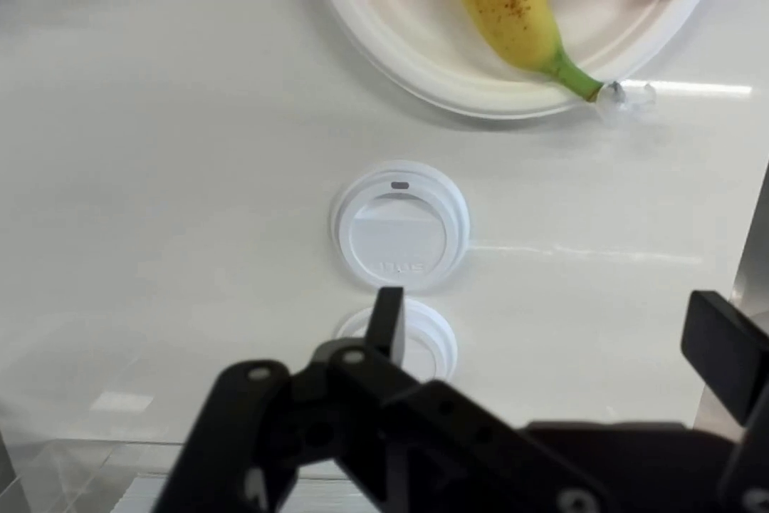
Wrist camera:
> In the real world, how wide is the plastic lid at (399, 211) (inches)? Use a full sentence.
The breadth of the plastic lid at (399, 211) is about 3.5 inches.
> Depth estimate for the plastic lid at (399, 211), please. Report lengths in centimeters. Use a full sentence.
The distance from the camera to the plastic lid at (399, 211) is 33.3 centimeters.
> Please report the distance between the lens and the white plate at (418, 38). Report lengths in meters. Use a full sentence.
From where the picture was taken, the white plate at (418, 38) is about 0.295 meters away.
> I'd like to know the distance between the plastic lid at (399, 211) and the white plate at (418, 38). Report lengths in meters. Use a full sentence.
The 3D distance between the plastic lid at (399, 211) and the white plate at (418, 38) comes to 0.103 meters.
